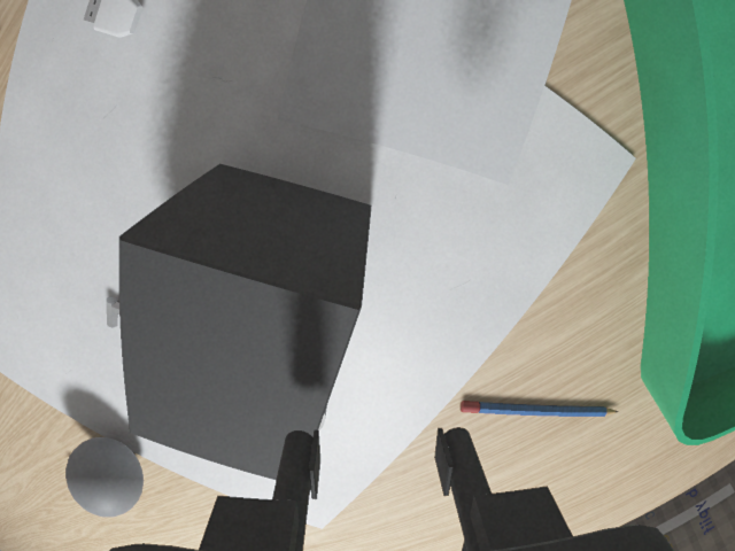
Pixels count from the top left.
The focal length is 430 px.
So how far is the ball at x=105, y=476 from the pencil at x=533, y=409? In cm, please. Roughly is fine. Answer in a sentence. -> I get 31 centimetres.
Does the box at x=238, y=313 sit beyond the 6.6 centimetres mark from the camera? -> Yes
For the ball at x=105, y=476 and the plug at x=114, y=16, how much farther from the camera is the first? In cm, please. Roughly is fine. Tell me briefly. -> Close to 10 centimetres.
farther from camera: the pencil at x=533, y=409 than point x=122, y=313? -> Yes
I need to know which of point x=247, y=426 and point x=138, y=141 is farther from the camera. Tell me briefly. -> Point x=138, y=141, by depth.
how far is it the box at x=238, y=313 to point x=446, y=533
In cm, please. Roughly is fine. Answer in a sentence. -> I get 33 centimetres.
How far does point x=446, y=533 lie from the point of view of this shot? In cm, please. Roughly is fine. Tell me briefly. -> Estimated at 34 centimetres.
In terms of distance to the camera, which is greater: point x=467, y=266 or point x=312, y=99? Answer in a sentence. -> The more distant is point x=467, y=266.
